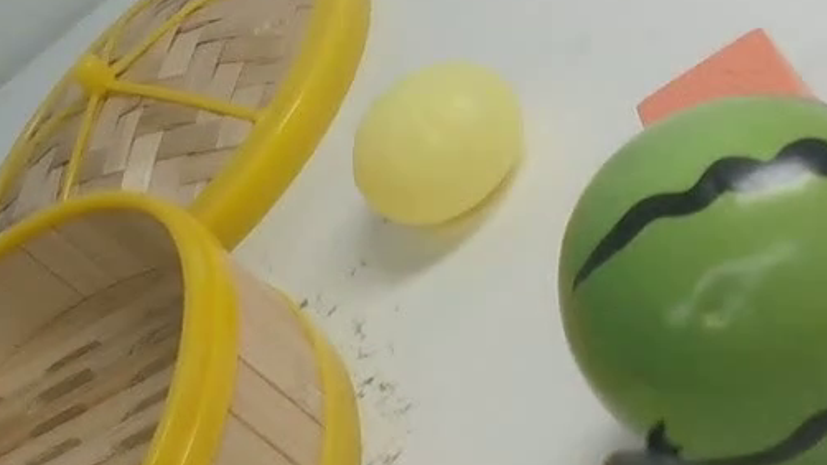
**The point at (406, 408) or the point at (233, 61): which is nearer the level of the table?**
point at (406, 408)

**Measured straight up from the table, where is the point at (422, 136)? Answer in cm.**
3.1

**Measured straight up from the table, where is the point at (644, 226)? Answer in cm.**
7.3

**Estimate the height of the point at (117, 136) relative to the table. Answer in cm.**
3.3

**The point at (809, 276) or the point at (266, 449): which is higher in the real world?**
point at (809, 276)

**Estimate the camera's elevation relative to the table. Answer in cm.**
24.9

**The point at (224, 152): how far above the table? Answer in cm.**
2.0

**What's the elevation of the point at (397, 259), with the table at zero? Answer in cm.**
0.0

